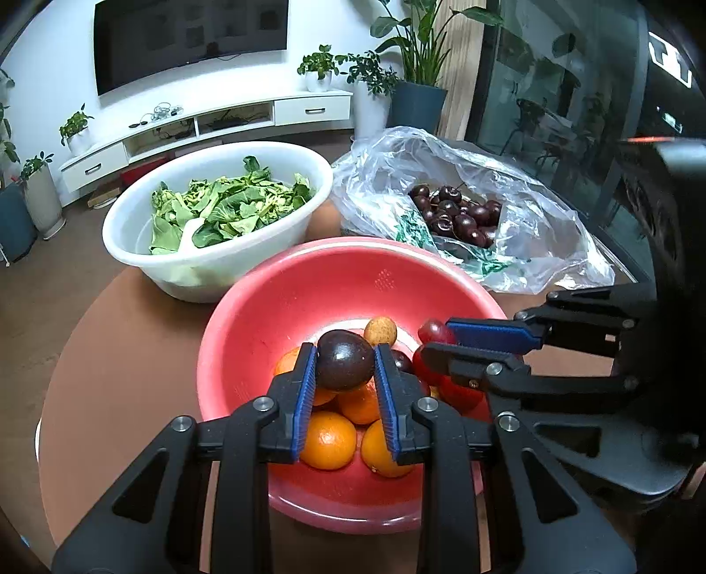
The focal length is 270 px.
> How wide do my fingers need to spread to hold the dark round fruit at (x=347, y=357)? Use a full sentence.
The width of the dark round fruit at (x=347, y=357) is 2.4 centimeters.
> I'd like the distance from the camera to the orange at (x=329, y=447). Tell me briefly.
The scene depth at the orange at (x=329, y=447) is 12.8 centimeters.
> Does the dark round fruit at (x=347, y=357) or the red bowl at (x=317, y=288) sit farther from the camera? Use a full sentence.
Of the pair the dark round fruit at (x=347, y=357) and the red bowl at (x=317, y=288), the one farther out is the red bowl.
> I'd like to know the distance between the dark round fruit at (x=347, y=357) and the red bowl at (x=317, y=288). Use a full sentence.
The distance separating the dark round fruit at (x=347, y=357) and the red bowl at (x=317, y=288) is roughly 10.4 centimeters.
